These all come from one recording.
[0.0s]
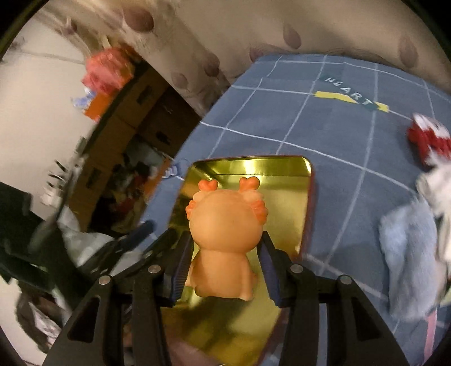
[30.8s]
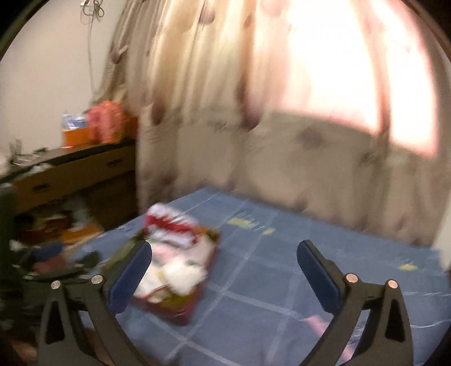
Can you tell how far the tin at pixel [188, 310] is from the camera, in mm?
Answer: That's 204 mm.
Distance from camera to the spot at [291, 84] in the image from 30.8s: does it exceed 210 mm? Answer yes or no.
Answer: yes
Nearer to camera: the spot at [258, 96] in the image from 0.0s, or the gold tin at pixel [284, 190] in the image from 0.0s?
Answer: The gold tin at pixel [284, 190] in the image from 0.0s.
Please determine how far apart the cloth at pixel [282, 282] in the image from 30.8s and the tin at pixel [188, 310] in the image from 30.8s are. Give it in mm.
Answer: Best guess: 203 mm.
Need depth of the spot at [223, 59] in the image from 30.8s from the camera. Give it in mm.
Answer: It's roughly 544 mm from the lens.
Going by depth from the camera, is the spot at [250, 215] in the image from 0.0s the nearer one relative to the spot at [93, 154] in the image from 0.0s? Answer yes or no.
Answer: yes
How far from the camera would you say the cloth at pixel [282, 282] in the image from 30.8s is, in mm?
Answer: 310 mm from the camera.
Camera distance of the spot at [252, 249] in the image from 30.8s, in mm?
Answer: Estimated at 408 mm.
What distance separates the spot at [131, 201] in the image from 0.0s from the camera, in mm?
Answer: Approximately 916 mm.
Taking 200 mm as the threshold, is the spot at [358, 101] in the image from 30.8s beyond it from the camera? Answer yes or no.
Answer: yes
